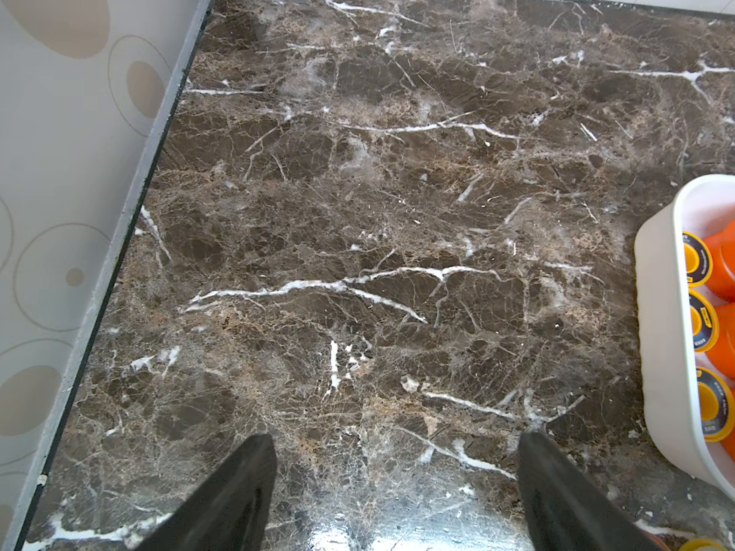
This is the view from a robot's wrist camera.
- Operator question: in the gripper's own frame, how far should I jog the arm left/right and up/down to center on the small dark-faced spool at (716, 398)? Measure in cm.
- 27.7 cm to the right; 12.5 cm down
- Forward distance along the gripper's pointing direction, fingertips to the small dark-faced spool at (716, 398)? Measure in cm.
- approximately 13.1 cm
